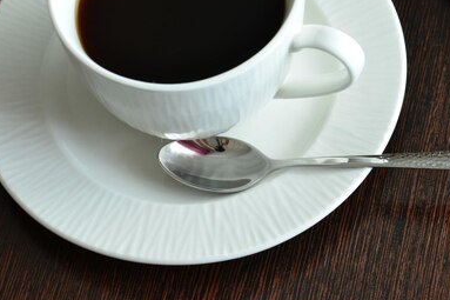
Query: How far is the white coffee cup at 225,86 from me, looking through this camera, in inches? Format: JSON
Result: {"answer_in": 17.7}
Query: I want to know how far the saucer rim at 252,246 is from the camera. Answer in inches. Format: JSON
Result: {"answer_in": 18.3}
